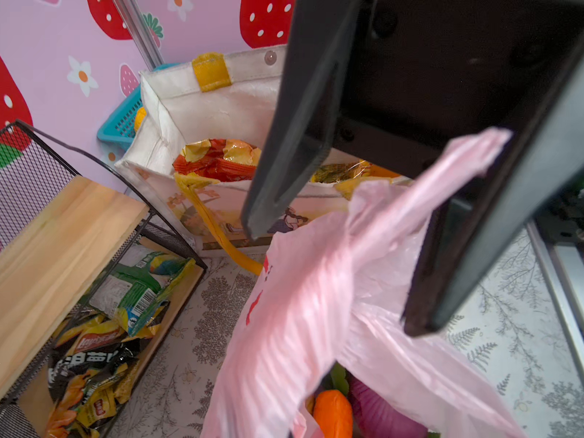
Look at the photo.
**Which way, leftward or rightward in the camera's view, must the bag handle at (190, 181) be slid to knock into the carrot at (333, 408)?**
rightward

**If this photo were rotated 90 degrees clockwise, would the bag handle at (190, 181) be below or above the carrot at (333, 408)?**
above

